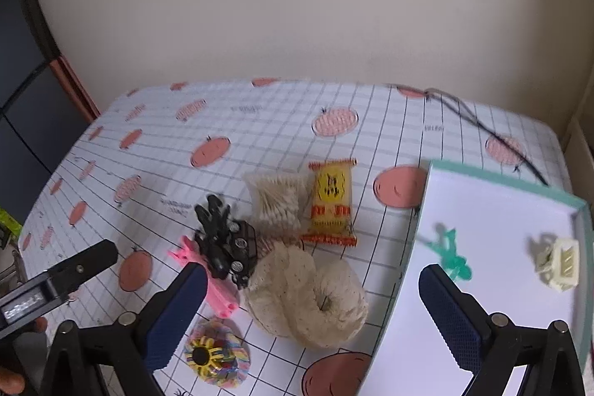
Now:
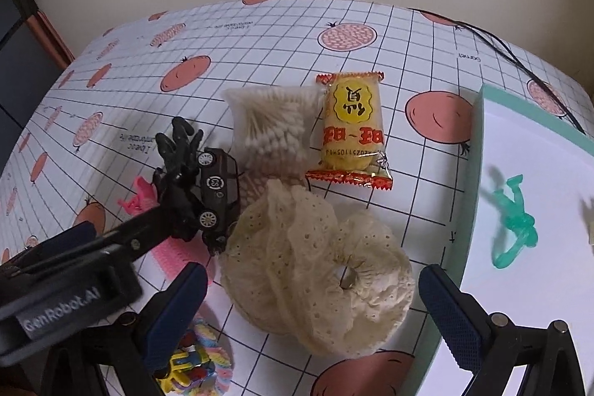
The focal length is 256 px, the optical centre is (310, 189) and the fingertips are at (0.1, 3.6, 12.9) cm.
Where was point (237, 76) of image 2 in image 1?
[251, 159]
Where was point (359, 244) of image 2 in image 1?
[331, 281]
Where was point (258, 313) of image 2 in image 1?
[269, 324]
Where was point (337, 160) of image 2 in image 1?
[319, 228]
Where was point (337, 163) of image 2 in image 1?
[320, 230]
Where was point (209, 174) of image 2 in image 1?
[236, 237]
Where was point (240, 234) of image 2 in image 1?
[257, 276]
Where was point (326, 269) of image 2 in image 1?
[307, 295]
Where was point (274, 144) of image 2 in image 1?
[278, 218]
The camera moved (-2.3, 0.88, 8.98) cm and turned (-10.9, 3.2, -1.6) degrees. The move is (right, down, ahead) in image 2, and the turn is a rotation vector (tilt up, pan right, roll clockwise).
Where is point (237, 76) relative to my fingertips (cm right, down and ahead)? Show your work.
In image 1: (251, 159)
Lens distortion: too large to triangulate
Estimated depth ≈ 24.4 cm
Right of the camera ≈ -7.7 cm
Down from the camera ≈ -11.9 cm
Offset = (right, down, depth) - fingertips = (-7.7, -11.9, 24.4) - (0.1, 3.6, 12.9) = (-7.8, -15.5, 11.5) cm
Would closing now pinch that exact spot? no
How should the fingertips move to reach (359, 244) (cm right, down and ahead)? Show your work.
In image 1: (331, 281)
Lens distortion: small
Without the rotation = (331, 281) rotated by (10.9, -3.2, 1.6) degrees = (314, 229)
Shift in x = 314 - 359 = -45 px
Pixels from centre = 314 - 310 = 4 px
Depth = (focal length · move right - pixels from centre · move ahead) / shift = (256 · (-2.3) - 4 · 8.98) / (-45) = (-588.8 - 35.92) / (-45) = -624.72 / (-45) = 13.9 cm
Right of the camera = (x - centre x) · depth / focal length = (359 - 310) · 13.9 / 256 = 2.7 cm
Down from the camera = (y - centre y) · depth / focal length = (244 - 189) · 13.9 / 256 = 3.0 cm
Offset = (right, down, depth) - fingertips = (2.7, 3.0, 13.9) - (0.1, 3.6, 12.9) = (2.6, -0.6, 1.0) cm
Would closing now pinch that exact spot? maybe
